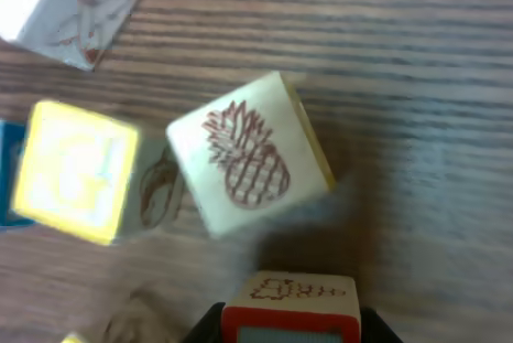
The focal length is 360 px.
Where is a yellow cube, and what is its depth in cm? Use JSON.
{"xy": [75, 168], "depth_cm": 8.9}
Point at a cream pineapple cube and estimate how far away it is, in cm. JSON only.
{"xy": [248, 153], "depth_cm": 8.2}
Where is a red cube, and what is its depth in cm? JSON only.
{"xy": [288, 334], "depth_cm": 7.6}
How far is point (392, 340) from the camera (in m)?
0.073
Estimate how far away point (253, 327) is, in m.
0.076
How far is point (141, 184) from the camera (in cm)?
9.4
